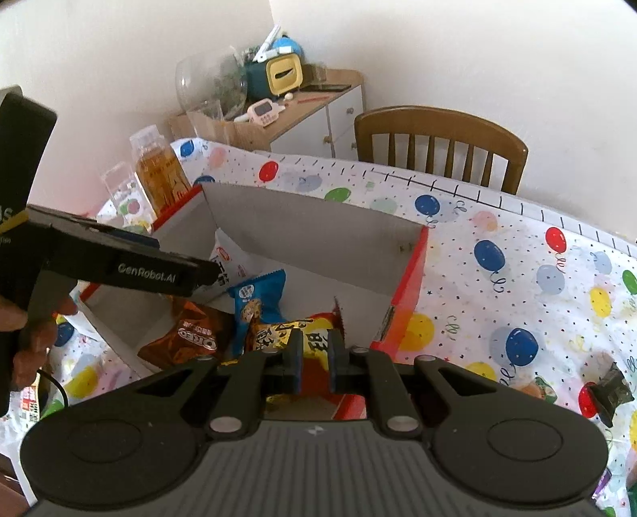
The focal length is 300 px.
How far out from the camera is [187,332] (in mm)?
258

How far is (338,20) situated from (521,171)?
0.803 metres

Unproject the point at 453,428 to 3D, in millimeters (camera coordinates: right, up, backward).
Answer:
(28, -35, -51)

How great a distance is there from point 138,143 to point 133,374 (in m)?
0.300

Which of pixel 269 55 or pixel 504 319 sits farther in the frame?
pixel 269 55

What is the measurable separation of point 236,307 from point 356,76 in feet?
3.234

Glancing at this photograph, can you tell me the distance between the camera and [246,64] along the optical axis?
31.22 inches

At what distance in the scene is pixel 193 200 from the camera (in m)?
0.343

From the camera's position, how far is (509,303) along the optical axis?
28.3 cm

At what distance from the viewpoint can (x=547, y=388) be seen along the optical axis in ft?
0.673

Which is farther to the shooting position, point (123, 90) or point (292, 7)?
point (292, 7)

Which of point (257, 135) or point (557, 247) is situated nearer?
point (557, 247)

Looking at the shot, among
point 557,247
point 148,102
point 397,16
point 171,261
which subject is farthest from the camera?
point 397,16

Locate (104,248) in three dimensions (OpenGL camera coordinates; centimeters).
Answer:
(-10.3, 0.6, -11.8)

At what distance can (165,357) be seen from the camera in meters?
0.243

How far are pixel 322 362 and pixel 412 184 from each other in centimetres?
34.6

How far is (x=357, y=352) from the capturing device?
9.4 centimetres

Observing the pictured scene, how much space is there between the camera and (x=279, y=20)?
0.903 metres

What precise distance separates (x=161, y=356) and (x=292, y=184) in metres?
0.360

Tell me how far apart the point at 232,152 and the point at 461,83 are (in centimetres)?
79.6

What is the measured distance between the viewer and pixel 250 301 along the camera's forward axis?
0.955 ft

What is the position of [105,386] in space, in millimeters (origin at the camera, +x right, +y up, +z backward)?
(-252, -150, -266)

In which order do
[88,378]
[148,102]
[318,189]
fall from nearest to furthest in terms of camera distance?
[88,378], [318,189], [148,102]
